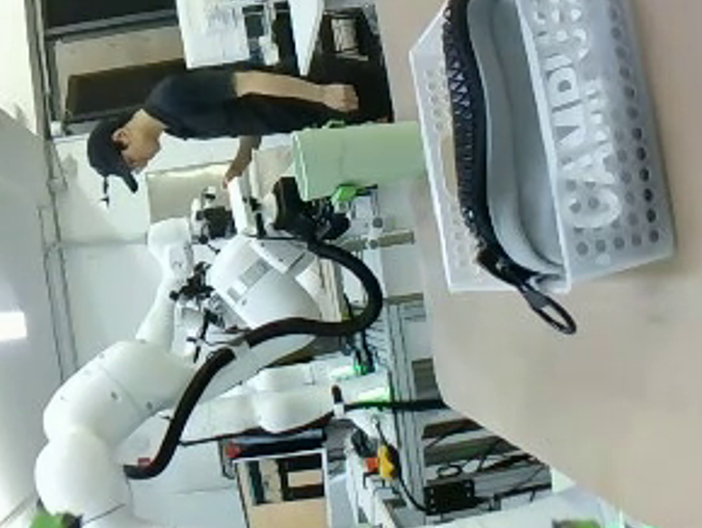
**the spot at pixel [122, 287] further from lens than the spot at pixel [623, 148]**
yes

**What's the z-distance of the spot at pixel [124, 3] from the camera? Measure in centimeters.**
560.4 cm

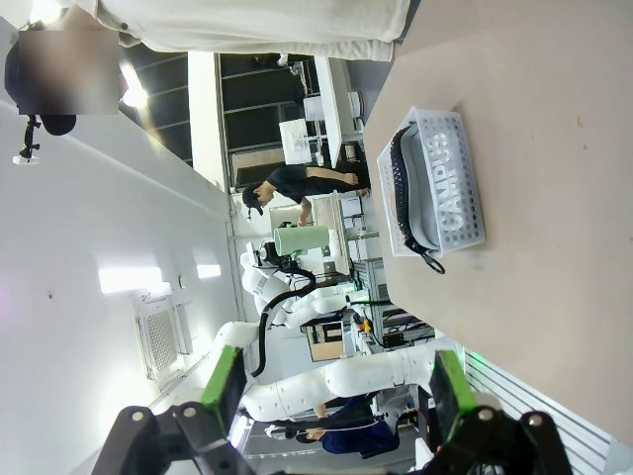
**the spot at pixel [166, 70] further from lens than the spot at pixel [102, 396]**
yes

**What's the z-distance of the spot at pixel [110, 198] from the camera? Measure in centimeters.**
310.7 cm

